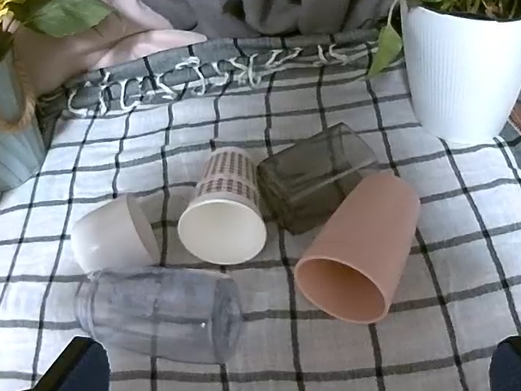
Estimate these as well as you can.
> Copying the photo's arrangement of the white cup at (222,228) and the pink cup at (327,275) onto a shelf, which side would the white cup at (222,228) occupy, left or right?
A) left
B) right
A
> Which direction should the white cup at (222,228) be nudged, right or left, to bring it sideways toward the pink cup at (327,275) in the picture?
A) left
B) right
B
